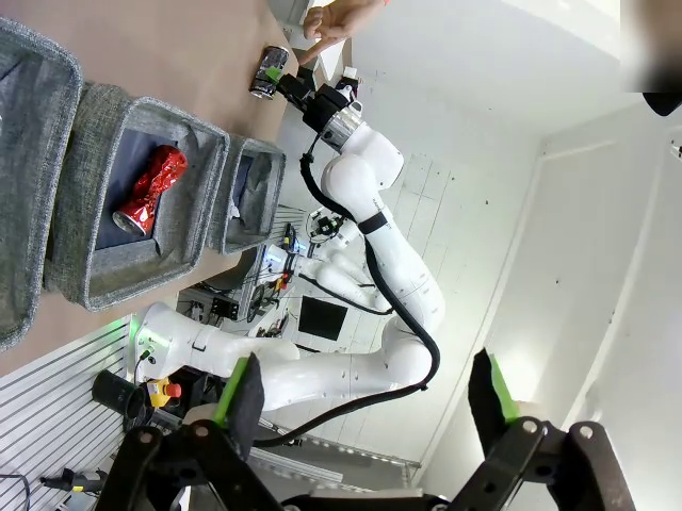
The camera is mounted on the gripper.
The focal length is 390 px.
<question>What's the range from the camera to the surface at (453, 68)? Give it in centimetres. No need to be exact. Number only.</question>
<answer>283</answer>
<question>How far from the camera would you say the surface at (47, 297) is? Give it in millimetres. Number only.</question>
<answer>342</answer>
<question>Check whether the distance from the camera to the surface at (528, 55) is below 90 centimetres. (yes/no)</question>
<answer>no</answer>
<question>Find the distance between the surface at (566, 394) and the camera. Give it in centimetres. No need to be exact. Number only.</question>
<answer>209</answer>
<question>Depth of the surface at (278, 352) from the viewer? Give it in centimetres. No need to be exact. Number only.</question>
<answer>86</answer>
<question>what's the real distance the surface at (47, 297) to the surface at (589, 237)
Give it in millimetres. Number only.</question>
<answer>2899</answer>
